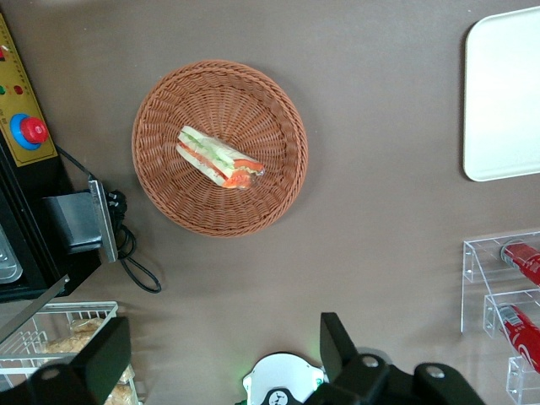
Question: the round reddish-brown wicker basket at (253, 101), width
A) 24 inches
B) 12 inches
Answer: B)

